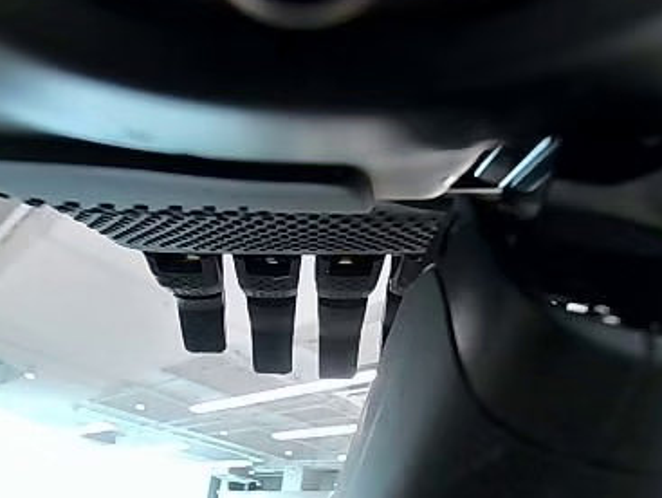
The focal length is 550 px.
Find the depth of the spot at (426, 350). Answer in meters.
0.061 m.
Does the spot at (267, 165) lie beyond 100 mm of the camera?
No.
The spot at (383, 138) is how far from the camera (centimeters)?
It's 5.9 cm away.
